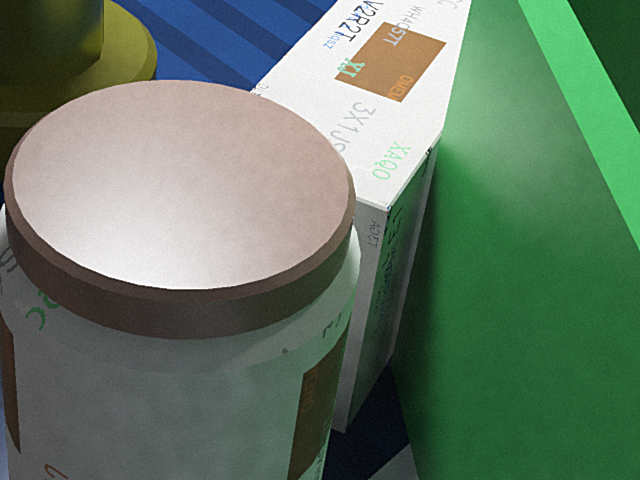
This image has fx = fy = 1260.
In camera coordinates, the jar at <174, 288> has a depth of 0.262 metres.
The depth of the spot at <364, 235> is 0.369 metres.
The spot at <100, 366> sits 0.272 metres from the camera.
